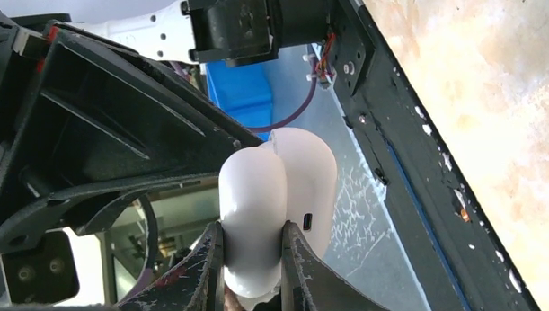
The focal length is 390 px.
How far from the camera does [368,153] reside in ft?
1.349

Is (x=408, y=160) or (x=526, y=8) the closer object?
(x=526, y=8)

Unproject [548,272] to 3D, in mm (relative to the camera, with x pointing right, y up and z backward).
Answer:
(159, -68, -223)

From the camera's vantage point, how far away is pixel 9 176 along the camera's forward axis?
0.521 feet

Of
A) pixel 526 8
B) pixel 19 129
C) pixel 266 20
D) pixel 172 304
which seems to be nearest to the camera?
pixel 172 304

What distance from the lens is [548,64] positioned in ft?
0.658

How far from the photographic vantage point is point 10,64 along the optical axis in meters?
0.150

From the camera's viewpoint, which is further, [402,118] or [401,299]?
[401,299]

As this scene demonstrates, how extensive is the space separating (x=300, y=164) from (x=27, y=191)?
0.396ft

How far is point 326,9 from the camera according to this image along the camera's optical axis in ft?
1.376

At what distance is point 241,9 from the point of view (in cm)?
38.1

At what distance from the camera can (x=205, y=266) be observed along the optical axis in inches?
3.74

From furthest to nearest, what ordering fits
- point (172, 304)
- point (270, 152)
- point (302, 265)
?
point (270, 152) > point (302, 265) > point (172, 304)

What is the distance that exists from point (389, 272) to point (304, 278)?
14.45 inches

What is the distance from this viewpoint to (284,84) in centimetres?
71.0

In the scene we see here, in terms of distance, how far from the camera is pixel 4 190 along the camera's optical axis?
16.0 centimetres

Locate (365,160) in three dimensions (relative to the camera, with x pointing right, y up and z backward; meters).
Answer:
(0.100, -0.006, -0.430)

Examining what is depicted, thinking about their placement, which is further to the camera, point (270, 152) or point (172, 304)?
point (270, 152)

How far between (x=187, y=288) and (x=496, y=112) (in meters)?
0.228

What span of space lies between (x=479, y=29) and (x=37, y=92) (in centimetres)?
24.2

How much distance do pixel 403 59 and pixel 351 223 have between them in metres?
0.244

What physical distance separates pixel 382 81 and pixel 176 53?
212 millimetres

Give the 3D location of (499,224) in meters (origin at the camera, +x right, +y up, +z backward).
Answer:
(0.148, -0.045, -0.255)
